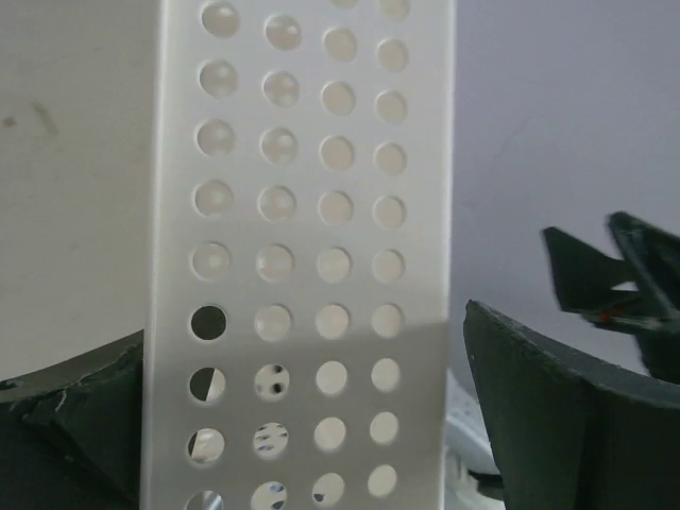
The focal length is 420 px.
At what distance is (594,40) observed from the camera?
530 millimetres

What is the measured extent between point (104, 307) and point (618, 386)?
22.8 cm

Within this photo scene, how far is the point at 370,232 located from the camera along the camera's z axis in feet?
0.375

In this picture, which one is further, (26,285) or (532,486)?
(26,285)

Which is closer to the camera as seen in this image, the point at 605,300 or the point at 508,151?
the point at 605,300

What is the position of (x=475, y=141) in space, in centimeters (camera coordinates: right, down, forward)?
(20.1, -17.5, 61.8)

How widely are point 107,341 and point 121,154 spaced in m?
0.102

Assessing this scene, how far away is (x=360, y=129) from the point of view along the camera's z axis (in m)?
0.114

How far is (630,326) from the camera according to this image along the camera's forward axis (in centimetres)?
33.8

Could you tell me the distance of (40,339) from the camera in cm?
18.8

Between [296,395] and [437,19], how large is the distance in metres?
0.112

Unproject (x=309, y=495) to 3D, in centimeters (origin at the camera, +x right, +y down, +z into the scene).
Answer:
(-0.8, 6.2, 10.9)

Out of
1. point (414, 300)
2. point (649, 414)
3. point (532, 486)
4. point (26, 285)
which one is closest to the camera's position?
point (649, 414)

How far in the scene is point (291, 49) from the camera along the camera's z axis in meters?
0.110

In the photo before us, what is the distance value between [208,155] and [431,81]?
66mm

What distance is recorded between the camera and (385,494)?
0.114 meters

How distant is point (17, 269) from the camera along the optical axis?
0.178 meters

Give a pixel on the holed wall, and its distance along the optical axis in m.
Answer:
(303, 266), 0.110 m
